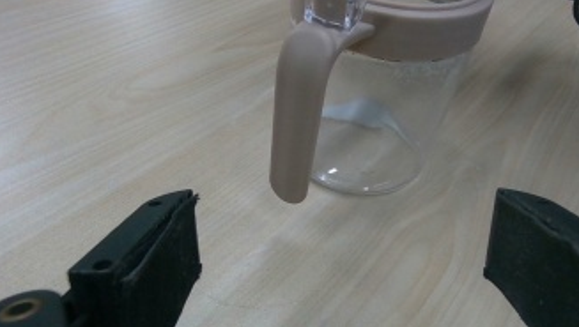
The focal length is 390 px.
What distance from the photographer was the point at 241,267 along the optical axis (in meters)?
0.163

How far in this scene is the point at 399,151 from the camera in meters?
0.176

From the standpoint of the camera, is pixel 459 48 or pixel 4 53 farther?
pixel 4 53

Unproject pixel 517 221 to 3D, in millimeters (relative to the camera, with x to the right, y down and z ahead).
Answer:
(49, 13, 79)

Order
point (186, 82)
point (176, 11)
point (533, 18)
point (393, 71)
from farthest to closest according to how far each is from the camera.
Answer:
point (533, 18) > point (176, 11) > point (186, 82) > point (393, 71)

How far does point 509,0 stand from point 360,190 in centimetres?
34.4

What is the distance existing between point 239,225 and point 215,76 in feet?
0.414

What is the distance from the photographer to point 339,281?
0.159 metres

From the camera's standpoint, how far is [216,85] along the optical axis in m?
0.259

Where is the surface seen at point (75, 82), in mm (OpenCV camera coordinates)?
(-136, -51, 254)

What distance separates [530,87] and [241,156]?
22.4 cm

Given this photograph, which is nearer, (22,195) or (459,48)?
(459,48)

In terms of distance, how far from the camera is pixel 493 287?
0.520 feet

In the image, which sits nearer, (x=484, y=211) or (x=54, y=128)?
(x=484, y=211)

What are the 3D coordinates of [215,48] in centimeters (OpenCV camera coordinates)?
(-5.5, -8.5, 29.4)

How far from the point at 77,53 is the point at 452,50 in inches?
9.91

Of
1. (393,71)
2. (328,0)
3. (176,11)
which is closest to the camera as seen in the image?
(328,0)

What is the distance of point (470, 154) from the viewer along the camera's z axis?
221mm

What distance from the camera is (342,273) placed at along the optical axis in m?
0.162

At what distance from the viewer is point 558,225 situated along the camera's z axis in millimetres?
70

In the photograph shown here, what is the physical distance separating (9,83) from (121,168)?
11.1cm

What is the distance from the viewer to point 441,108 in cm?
17.2

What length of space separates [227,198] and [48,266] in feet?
0.257
